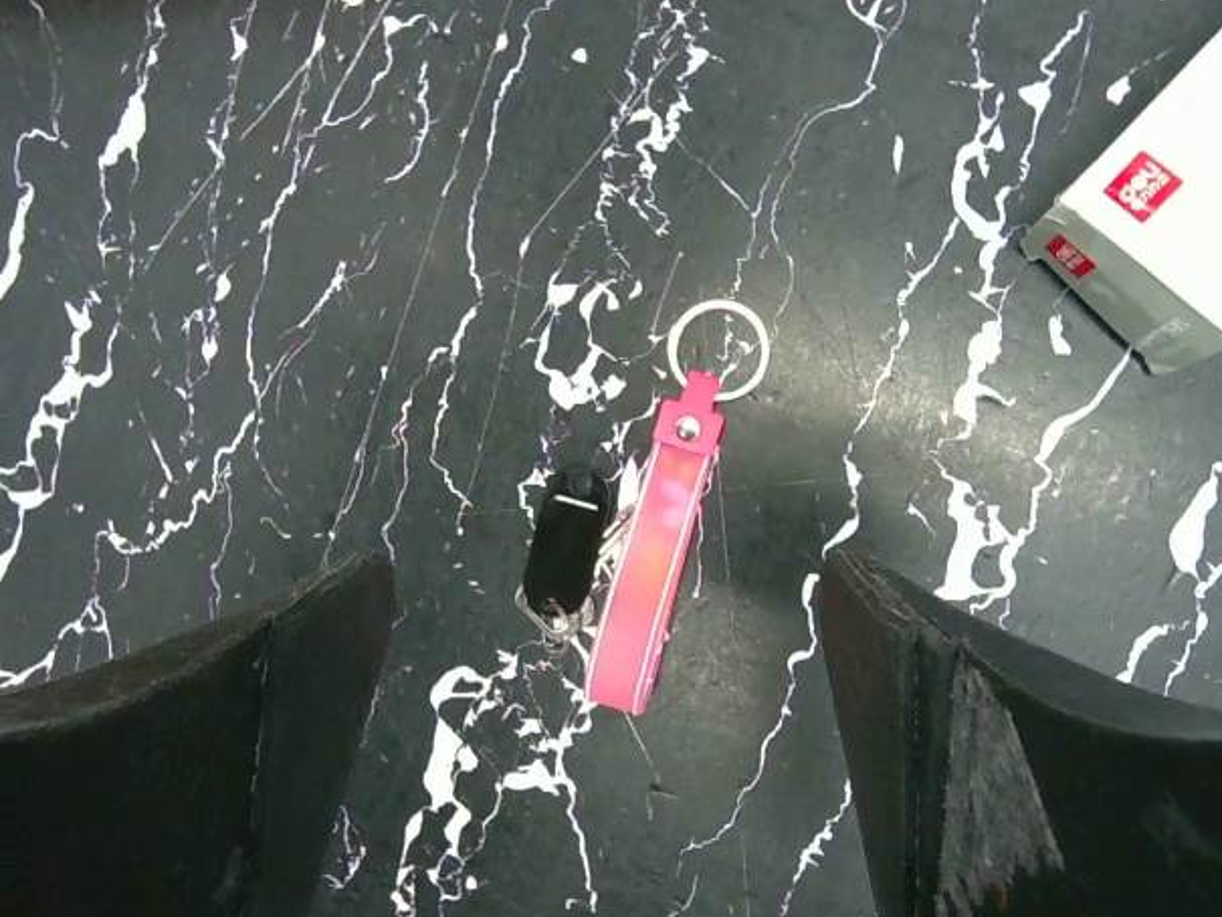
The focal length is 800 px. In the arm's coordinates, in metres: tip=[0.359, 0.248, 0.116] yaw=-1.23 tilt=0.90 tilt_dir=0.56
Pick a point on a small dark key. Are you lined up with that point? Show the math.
Small dark key: pixel (576, 510)
Where the gripper would land if it went straight down: (690, 529)
Offset right in the image ≈ -0.037 m
Offset up in the image ≈ 0.004 m
Image right, in the arm's axes = (cos(yaw), sin(yaw)) = (cos(-1.23), sin(-1.23)) = (0.334, -0.942)
Image up, in the arm's axes = (-sin(yaw), cos(yaw)) = (0.942, 0.334)
Move = offset right × image right + offset up × image up = -0.037 × (0.334, -0.942) + 0.004 × (0.942, 0.334) = (-0.009, 0.036) m
Goal = tip + move = (0.359, 0.248) + (-0.009, 0.036) = (0.350, 0.284) m
Length of the move = √((-0.009)² + 0.036²) = 0.037 m
Lined up (within 0.02 m)? 0.037 ≥ 0.02, so no
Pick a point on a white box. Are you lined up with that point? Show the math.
White box: pixel (1168, 235)
Where the gripper would land if it went straight down: (690, 529)
Offset right in the image ≈ 0.118 m
Offset up in the image ≈ 0.073 m
Image right, in the arm's axes = (cos(yaw), sin(yaw)) = (cos(-1.23), sin(-1.23)) = (0.334, -0.942)
Image up, in the arm's axes = (-sin(yaw), cos(yaw)) = (0.942, 0.334)
Move = offset right × image right + offset up × image up = 0.118 × (0.334, -0.942) + 0.073 × (0.942, 0.334) = (0.108, -0.087) m
Goal = tip + move = (0.359, 0.248) + (0.108, -0.087) = (0.467, 0.161) m
Length of the move = √(0.108² + (-0.087)²) = 0.139 m
Lined up (within 0.02 m)? 0.139 ≥ 0.02, so no
